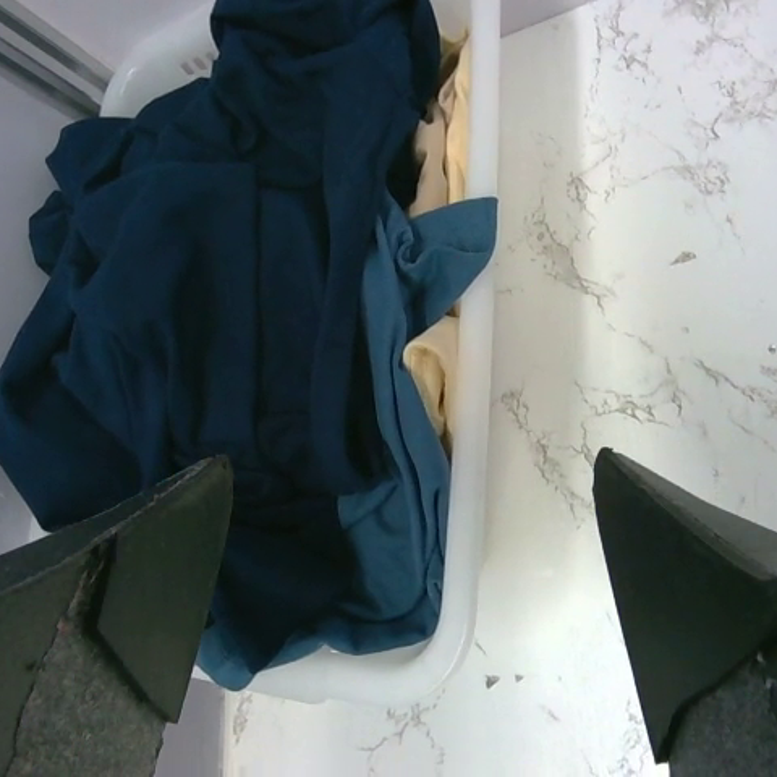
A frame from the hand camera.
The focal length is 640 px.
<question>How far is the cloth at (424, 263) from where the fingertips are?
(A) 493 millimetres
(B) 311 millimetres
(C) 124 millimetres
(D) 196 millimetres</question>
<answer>(C) 124 millimetres</answer>
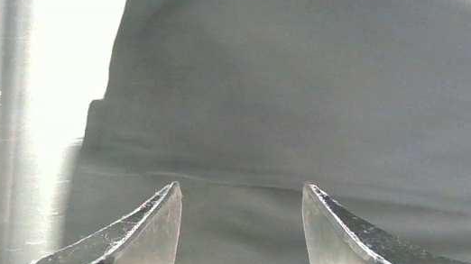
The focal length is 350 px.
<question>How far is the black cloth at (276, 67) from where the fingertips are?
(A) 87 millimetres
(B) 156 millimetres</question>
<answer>(A) 87 millimetres</answer>
